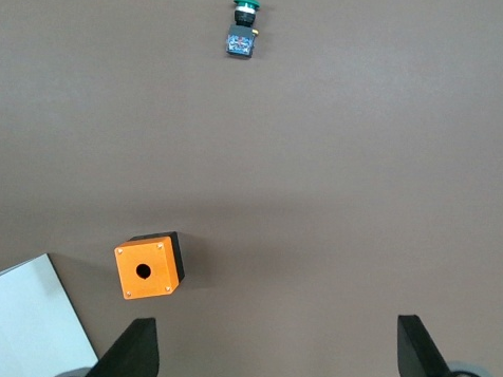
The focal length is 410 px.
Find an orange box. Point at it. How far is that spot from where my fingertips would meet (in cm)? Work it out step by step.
Where the fingertips would meet: at (277, 323), depth ≈ 16.4 cm
Orange box: at (148, 260), depth ≈ 58.2 cm
Ahead = object depth - fingertip depth = 58.2 - 16.4 = 41.8 cm
Right of the fingertips ≈ -21.3 cm
Down from the fingertips ≈ 6.2 cm
Straight-line distance = sqrt(ahead^2 + right^2 + down^2) = sqrt(41.8^2 + (-21.3)^2 + 6.2^2) = 47.3 cm
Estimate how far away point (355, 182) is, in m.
0.628
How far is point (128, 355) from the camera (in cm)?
12.5
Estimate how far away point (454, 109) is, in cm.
61.3
